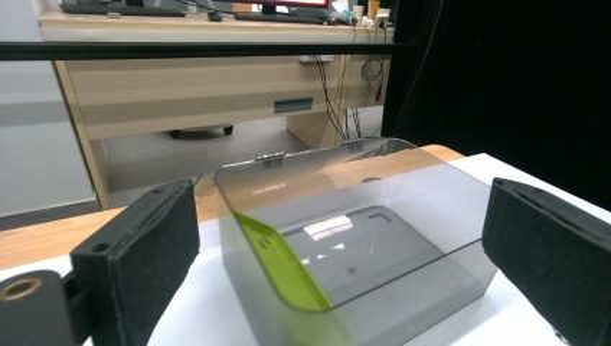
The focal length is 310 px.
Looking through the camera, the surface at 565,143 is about 41.3 in away.
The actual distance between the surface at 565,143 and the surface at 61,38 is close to 66.9 in.
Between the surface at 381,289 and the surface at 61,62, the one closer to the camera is the surface at 381,289.
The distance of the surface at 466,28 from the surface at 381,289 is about 58.0 in.
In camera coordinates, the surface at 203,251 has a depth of 12.9 in.
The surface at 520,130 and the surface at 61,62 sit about 66.2 in from each other.
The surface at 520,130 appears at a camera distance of 47.6 in.
